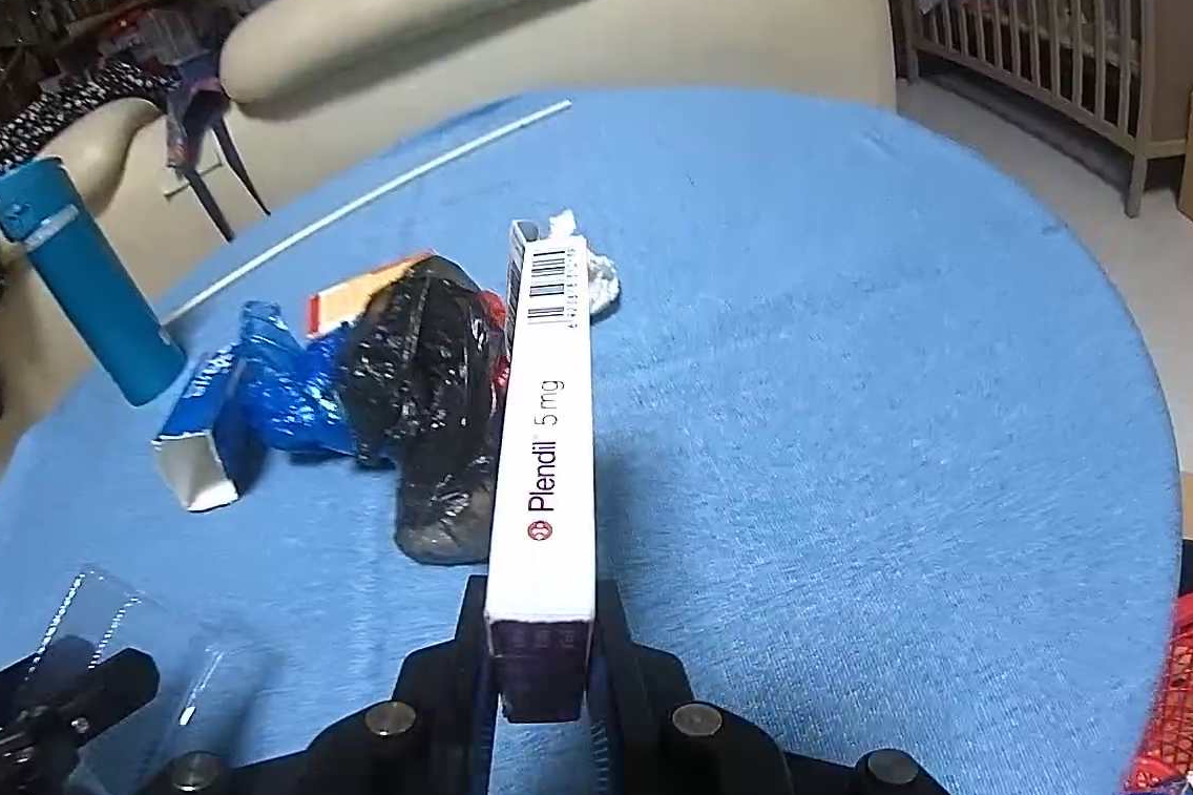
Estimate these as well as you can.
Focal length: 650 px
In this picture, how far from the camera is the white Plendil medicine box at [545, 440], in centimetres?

11.9

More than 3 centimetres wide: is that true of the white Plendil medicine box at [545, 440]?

nope

